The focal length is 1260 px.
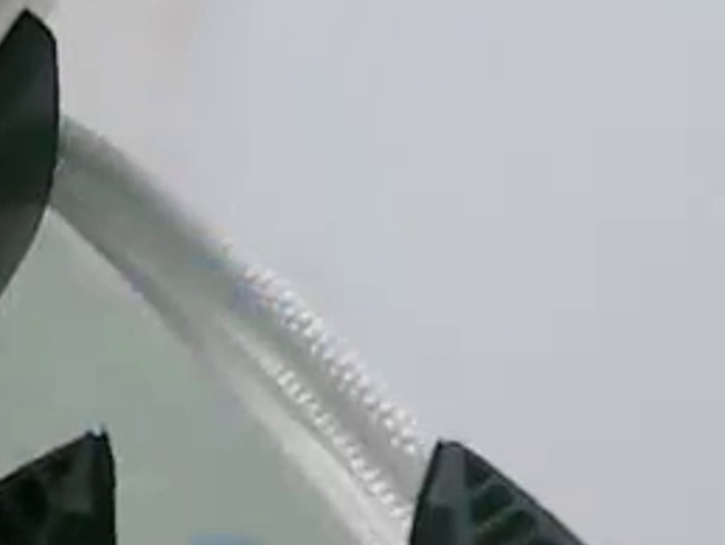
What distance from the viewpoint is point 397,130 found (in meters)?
0.534

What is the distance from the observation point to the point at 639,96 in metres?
0.470

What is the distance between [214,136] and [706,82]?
0.237 m

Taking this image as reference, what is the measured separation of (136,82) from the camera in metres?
0.635

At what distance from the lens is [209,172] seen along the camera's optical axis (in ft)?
1.980

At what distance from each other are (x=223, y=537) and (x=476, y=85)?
0.204 meters

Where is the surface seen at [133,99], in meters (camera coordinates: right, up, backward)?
(-0.117, 0.088, -0.637)

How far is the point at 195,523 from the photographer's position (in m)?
0.440

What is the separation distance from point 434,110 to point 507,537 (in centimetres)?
42.1

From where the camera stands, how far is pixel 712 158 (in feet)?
1.492

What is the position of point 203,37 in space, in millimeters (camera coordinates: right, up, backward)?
(-76, 114, -604)

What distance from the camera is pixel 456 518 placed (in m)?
0.115

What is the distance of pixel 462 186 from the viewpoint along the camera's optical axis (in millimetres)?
516

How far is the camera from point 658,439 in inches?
18.72

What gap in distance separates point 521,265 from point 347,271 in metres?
0.087

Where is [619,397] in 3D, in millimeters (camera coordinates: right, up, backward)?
(93, -46, -482)

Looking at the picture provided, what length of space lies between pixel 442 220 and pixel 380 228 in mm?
31

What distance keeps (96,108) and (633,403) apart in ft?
1.072
